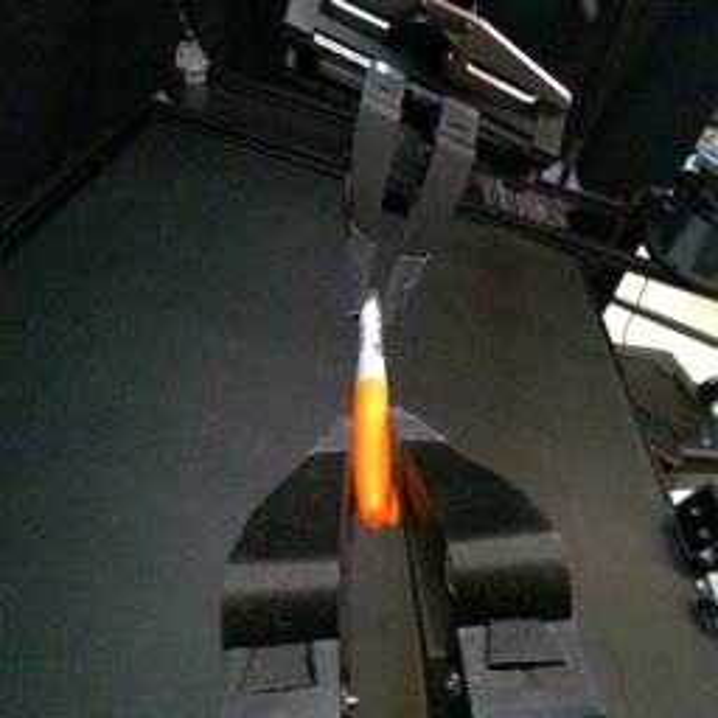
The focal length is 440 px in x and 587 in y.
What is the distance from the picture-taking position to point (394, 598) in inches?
13.75

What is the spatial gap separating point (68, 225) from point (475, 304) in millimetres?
527

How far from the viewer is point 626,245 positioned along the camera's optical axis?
922 mm

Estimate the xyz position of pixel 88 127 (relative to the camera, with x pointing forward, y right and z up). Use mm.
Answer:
(618, -384, 253)

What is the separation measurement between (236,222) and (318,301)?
16.2cm

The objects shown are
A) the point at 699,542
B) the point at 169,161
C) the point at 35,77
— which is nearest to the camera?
the point at 699,542

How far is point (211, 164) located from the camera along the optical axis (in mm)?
688

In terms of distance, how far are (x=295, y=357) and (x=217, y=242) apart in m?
0.187

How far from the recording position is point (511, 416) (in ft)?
1.622

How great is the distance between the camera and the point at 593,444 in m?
0.495

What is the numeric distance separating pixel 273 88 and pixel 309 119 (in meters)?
0.096

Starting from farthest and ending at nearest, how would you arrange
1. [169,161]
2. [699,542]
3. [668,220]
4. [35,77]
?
[668,220] → [169,161] → [35,77] → [699,542]

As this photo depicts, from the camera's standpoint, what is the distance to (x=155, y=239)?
21.66 inches

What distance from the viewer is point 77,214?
0.548 m

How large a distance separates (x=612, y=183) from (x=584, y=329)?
0.425 metres

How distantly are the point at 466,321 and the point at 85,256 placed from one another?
0.471m

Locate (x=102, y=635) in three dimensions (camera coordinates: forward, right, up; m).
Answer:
(0.294, -0.173, -0.137)

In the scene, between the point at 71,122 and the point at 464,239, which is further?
the point at 464,239

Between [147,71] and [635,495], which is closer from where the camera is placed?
[635,495]

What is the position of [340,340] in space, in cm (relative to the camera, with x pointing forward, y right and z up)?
(51.1, -2.0, 2.1)

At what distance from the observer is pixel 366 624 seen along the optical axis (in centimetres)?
33.4

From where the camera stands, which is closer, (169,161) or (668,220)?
(169,161)

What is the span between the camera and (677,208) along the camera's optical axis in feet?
2.542
